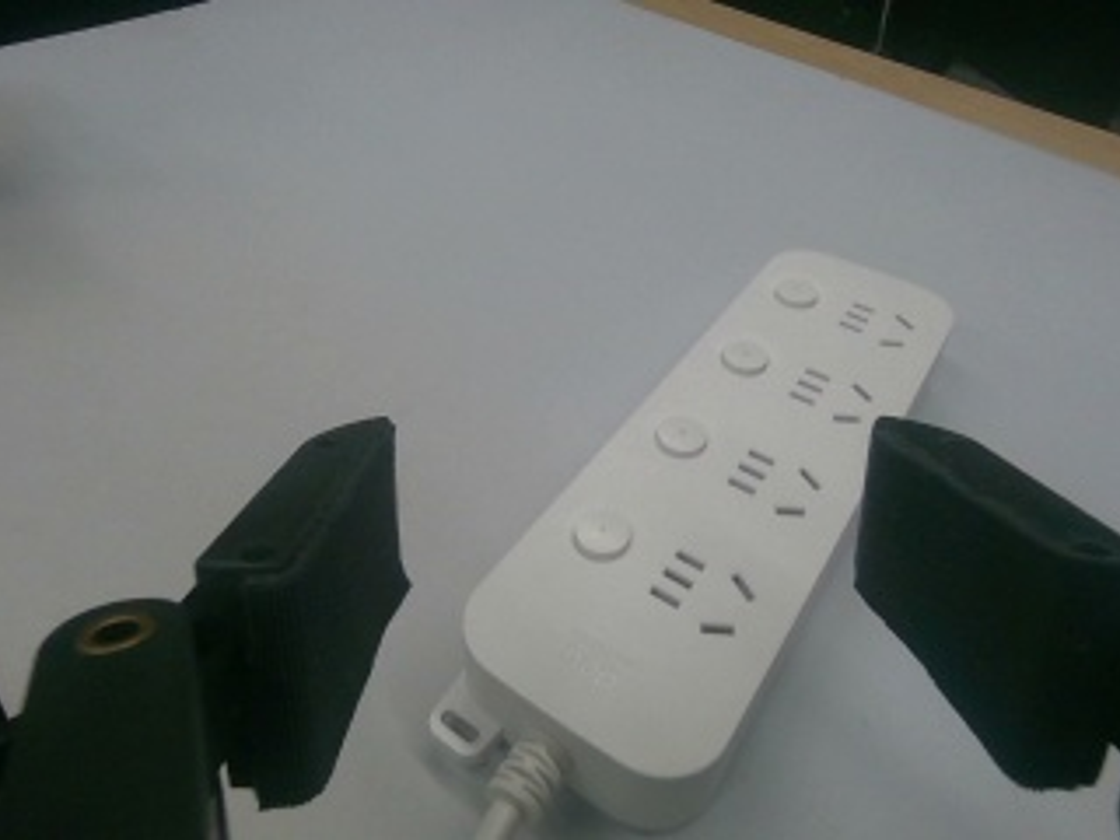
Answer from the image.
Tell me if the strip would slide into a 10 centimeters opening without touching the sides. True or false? True.
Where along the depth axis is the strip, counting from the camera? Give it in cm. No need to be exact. 20 centimeters.
